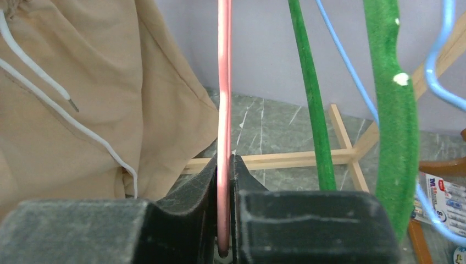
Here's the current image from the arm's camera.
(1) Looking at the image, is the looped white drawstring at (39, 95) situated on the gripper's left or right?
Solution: With the gripper as reference, the looped white drawstring at (39, 95) sits to the left.
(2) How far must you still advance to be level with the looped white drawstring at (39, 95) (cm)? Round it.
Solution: Along the gripper's pointing direction, the looped white drawstring at (39, 95) lies ahead of the fingertips by 7 cm.
